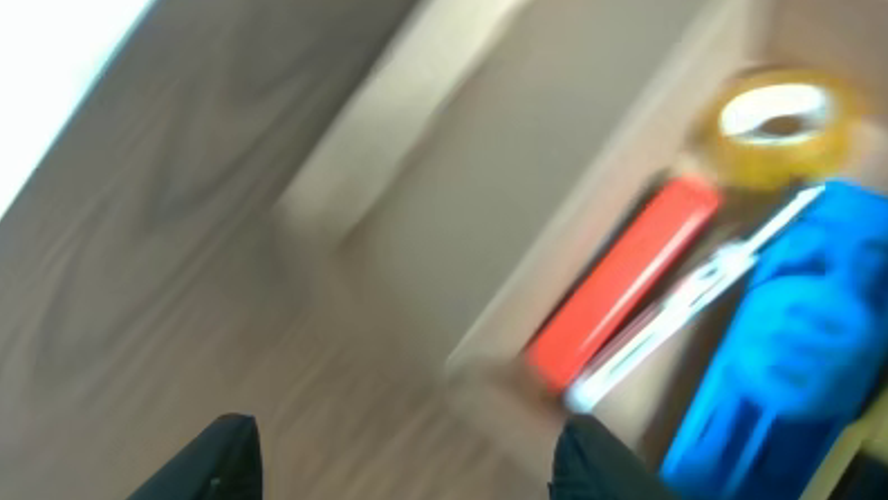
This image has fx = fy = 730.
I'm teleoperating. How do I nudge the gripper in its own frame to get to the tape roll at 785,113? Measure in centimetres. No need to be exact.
In the end effector's own frame, reaching the tape roll at 785,113 takes a move of 16 centimetres to the right, 3 centimetres down and 22 centimetres forward.
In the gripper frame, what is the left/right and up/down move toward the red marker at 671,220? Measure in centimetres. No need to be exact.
The in-plane displacement from the gripper axis to the red marker at 671,220 amounts to 11 centimetres to the right and 7 centimetres down.
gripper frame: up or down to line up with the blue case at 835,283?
To aim directly at the blue case at 835,283, the end effector must shift, in its own frame, down.
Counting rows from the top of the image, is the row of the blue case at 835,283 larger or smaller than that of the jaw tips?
The row number is smaller for the blue case at 835,283.
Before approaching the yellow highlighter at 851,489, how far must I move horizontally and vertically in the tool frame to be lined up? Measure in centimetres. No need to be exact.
Move 15 centimetres to the right and 13 centimetres down.
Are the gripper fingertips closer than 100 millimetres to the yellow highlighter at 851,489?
no
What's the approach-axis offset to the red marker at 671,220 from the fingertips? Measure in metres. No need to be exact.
About 0.19 metres along the axis.
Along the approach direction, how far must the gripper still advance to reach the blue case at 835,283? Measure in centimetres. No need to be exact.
17 centimetres or so.
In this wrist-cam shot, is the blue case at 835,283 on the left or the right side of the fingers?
It's right for the blue case at 835,283.
